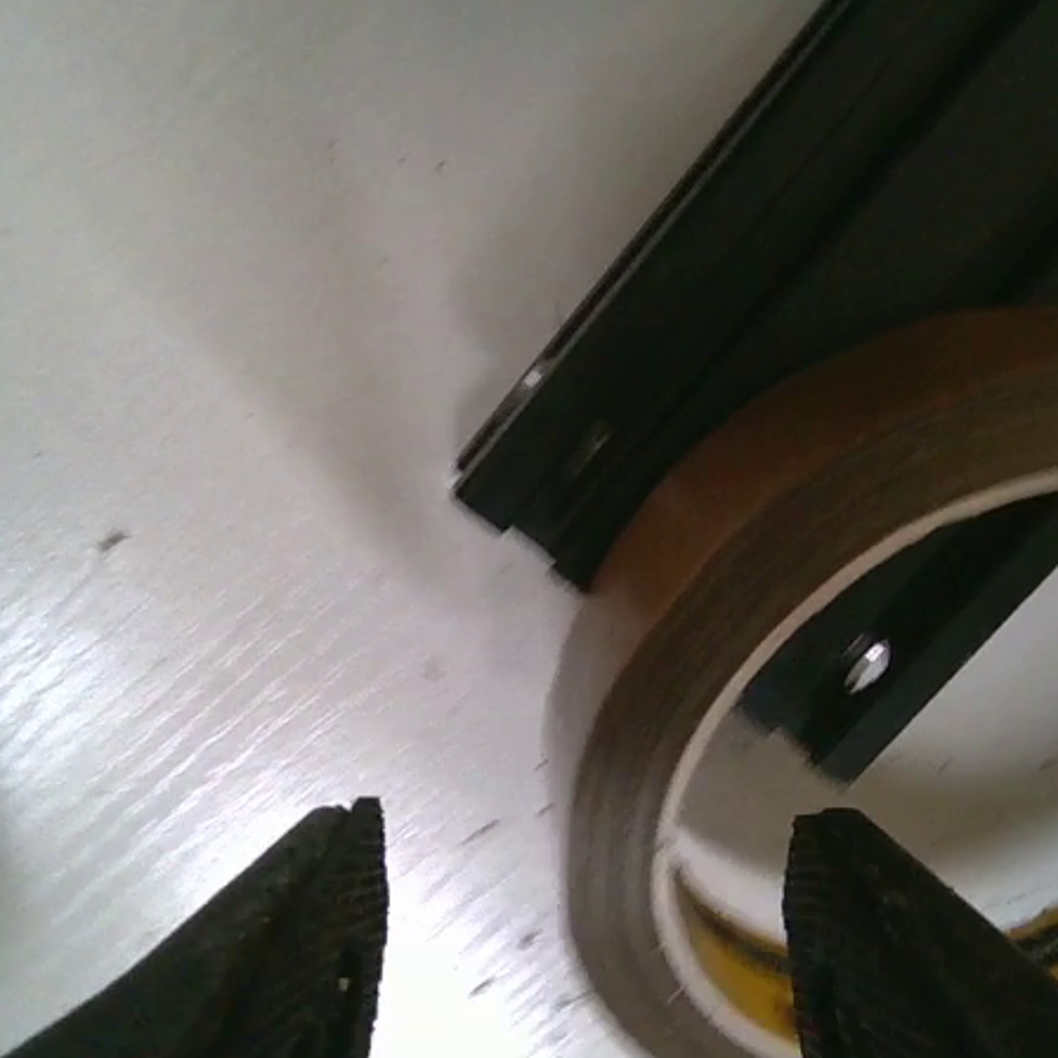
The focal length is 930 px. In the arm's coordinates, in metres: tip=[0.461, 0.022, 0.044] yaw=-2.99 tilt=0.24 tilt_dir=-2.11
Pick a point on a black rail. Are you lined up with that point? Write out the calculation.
Black rail: pixel (813, 244)
Spot straight below the gripper: (561, 711)
Error right in the image ≈ 0.027 m
Error up in the image ≈ 0.063 m
Image right, in the arm's axes = (cos(yaw), sin(yaw)) = (cos(-2.99), sin(-2.99)) = (-0.989, -0.151)
Image up, in the arm's axes = (-sin(yaw), cos(yaw)) = (0.151, -0.989)
Move = error right × image right + error up × image up = 0.027 × (-0.989, -0.151) + 0.063 × (0.151, -0.989) = (-0.017, -0.066) m
Goal = tip + move = (0.461, 0.022) + (-0.017, -0.066) = (0.444, -0.044) m
Length of the move = √((-0.017)² + (-0.066)²) = 0.068 m
Lined up (within 0.02 m)? 0.068 ≥ 0.02, so no
